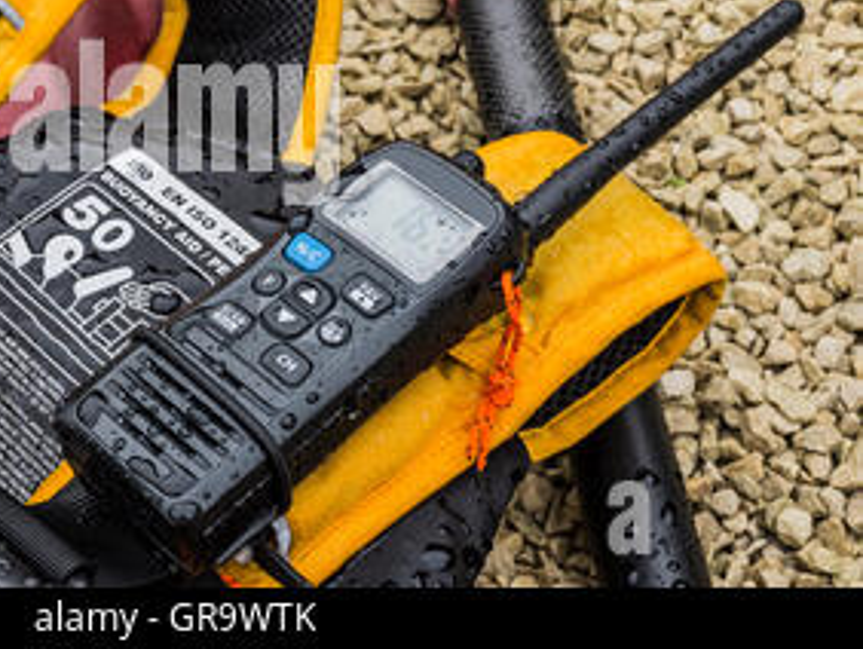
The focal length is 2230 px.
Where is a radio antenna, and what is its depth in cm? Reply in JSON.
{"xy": [650, 123], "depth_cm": 61.6}
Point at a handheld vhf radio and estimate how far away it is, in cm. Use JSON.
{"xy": [332, 326], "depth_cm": 58.0}
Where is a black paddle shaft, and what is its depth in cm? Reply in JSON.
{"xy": [631, 430], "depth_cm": 68.9}
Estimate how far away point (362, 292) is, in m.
0.585
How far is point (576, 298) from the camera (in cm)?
61.7
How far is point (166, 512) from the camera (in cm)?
55.0
